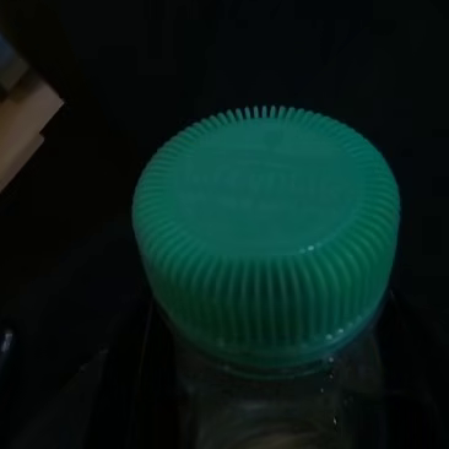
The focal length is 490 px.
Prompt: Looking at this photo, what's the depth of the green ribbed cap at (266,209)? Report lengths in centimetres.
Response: In this image, the depth of the green ribbed cap at (266,209) is roughly 6.5 centimetres.

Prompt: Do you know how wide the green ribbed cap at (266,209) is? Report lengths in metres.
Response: From the image, the width of the green ribbed cap at (266,209) is estimated at 0.036 metres.

